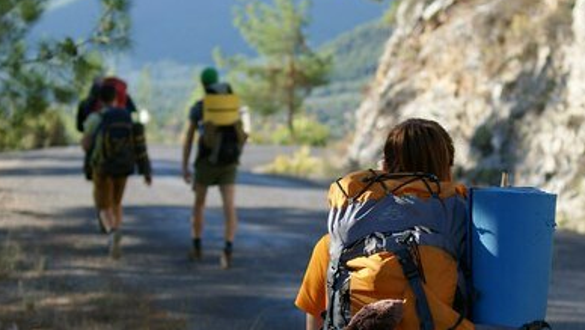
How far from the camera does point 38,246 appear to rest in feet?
45.8

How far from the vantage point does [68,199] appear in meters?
20.0

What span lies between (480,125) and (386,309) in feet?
61.3

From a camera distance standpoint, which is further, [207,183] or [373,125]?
[373,125]

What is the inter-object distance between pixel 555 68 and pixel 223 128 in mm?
10628

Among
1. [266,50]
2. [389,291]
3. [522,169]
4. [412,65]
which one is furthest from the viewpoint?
[266,50]

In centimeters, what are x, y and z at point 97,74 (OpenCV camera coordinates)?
(-225, -105, 1345)

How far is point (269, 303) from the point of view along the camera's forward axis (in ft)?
33.6

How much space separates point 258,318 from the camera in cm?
953

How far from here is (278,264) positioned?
493 inches

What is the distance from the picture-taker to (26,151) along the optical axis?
38.1m

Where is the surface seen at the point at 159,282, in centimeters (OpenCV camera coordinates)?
(-130, 115, 1137)

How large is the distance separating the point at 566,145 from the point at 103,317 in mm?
11294

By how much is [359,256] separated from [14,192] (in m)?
18.7

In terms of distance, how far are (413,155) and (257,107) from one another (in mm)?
57852

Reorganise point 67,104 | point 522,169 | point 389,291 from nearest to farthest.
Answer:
point 389,291
point 67,104
point 522,169

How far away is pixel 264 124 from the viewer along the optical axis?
6217 centimetres

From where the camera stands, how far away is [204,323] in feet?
31.0

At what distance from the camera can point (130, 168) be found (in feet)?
39.1

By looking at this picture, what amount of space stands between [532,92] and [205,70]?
35.4 ft

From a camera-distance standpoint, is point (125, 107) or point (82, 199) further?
point (82, 199)

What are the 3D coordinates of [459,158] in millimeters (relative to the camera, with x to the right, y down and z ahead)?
(3139, -113, 21602)
